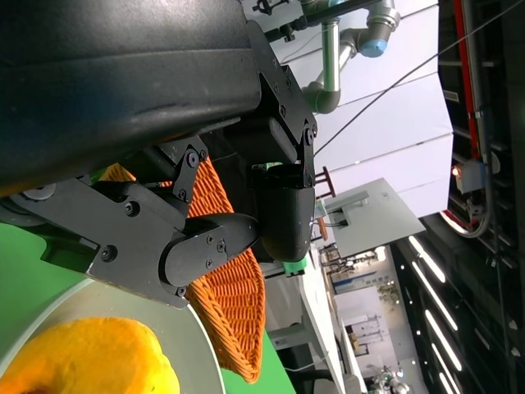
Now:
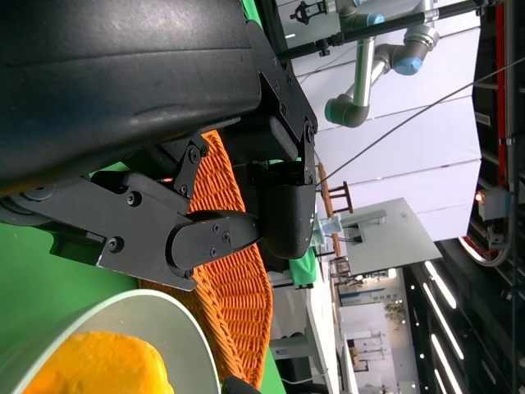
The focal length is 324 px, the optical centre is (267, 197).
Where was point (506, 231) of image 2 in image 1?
[484, 201]
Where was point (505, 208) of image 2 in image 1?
[481, 180]
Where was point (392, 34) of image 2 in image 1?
[354, 15]
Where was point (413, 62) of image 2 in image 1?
[378, 44]
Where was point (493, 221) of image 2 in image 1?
[471, 193]
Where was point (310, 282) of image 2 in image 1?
[301, 269]
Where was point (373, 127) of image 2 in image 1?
[345, 111]
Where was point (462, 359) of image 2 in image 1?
[456, 329]
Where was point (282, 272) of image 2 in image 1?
[273, 262]
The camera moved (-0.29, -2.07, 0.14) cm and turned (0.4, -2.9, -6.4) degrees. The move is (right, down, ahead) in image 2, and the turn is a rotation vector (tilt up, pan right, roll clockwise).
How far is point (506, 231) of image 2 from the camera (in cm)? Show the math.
In image 1: (484, 201)
Lens distortion: small
With the camera's turn undone = (484, 201) rotated by (-0.4, 2.9, 6.4) degrees = (507, 229)
Shift in y = 229 - 231 = -2 px, too small to triangulate
Depth: about 404.8 cm
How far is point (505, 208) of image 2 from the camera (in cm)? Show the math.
In image 1: (481, 180)
Lens distortion: small
With the camera's turn undone = (481, 180) rotated by (-0.4, 2.9, 6.4) degrees = (506, 207)
Shift in x = 506 - 505 = 1 px, too small to triangulate
Depth: about 398.8 cm
